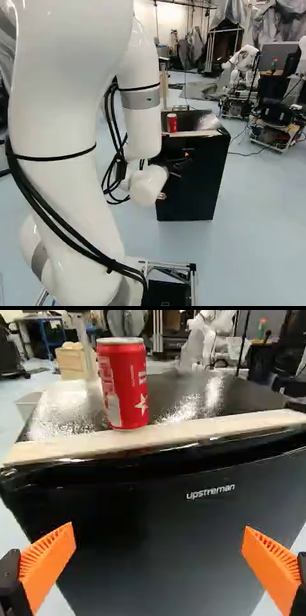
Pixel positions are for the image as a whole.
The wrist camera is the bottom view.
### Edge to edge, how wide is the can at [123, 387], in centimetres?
5.4

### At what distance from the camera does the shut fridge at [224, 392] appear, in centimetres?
44.1

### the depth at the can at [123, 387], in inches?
10.1

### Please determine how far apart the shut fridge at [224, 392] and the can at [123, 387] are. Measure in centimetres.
26.6

